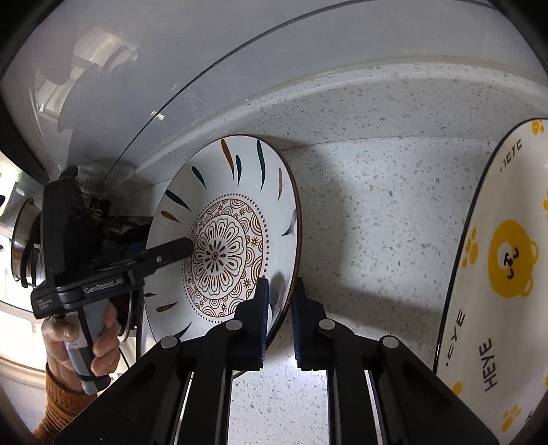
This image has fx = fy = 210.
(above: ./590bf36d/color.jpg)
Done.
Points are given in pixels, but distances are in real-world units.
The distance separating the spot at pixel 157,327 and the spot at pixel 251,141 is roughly 18.4 cm.
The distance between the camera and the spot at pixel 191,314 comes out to 16.7 cm.
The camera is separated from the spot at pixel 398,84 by 7.6 cm.
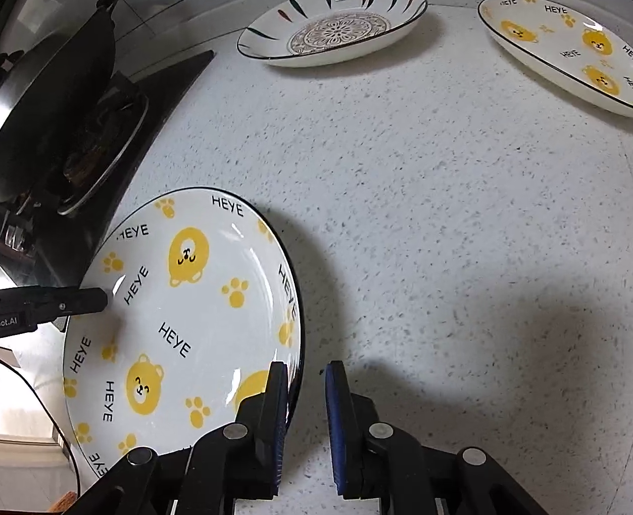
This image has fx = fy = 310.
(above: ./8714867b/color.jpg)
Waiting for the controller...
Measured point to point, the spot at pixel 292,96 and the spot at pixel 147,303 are 18.8 cm apart.
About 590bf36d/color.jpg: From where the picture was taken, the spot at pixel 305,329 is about 7.8 cm away.
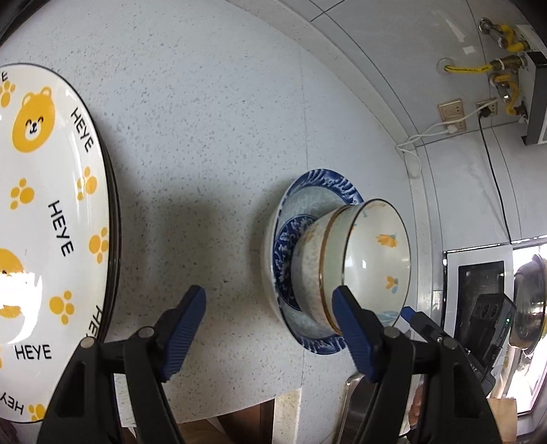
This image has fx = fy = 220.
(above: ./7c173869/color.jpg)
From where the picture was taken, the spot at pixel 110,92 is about 12.3 cm away.
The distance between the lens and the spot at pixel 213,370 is 14.5 cm.
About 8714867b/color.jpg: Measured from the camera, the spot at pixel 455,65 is 18.6 cm away.
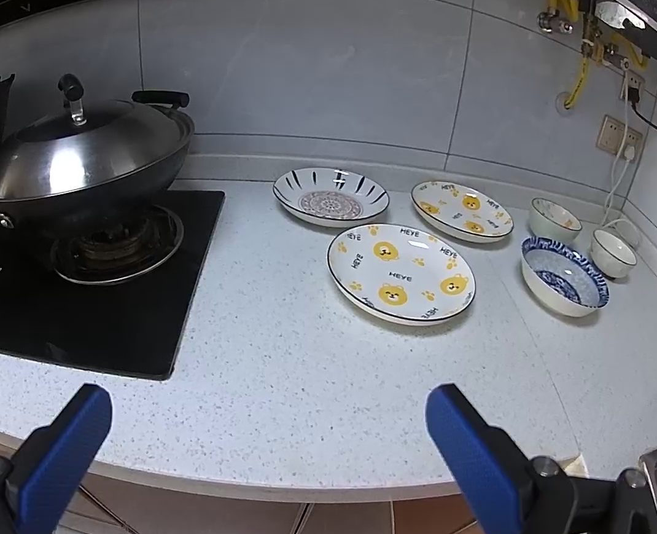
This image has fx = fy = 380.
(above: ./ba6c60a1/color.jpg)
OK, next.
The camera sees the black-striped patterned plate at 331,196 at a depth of 66.4 cm.
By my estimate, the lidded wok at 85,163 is 32.1 cm from the camera.
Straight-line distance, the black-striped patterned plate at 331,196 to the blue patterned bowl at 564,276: 43.6 cm.
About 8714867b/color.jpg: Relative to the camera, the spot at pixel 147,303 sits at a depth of 18.6 cm.
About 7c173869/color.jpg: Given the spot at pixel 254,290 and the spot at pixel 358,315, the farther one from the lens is the spot at pixel 254,290.
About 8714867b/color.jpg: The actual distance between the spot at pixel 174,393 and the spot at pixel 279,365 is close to 8.8 cm.
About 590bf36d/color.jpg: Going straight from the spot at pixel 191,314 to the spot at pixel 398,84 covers 22.6 cm.
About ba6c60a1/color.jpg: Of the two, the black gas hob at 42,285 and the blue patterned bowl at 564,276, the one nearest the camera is the black gas hob.
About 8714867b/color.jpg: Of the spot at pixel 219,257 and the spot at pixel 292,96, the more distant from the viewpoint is the spot at pixel 292,96.
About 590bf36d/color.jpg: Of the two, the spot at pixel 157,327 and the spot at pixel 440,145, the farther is the spot at pixel 157,327.
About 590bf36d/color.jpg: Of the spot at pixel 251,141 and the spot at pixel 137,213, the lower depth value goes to the spot at pixel 251,141.
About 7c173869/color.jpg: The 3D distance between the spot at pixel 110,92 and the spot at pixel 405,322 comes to 68.0 cm.
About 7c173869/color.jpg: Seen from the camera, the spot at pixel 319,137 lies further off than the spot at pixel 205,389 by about 15.8 cm.
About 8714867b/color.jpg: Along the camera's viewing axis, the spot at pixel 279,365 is 11.2 cm out.
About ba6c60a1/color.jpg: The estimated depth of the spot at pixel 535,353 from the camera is 41.6 cm.
